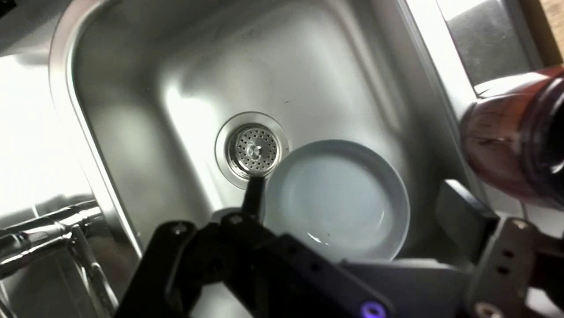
At what distance from the camera does the sink at <317, 75> appear?
A. 0.443 m B. 0.281 m
A. 0.443 m

Depth to the pale bowl at <337, 199>, please.
A. 0.435 m B. 0.723 m
A. 0.435 m

what depth is the spot at <217, 243> at
A. 0.233 m B. 0.054 m C. 0.112 m D. 0.485 m
C. 0.112 m

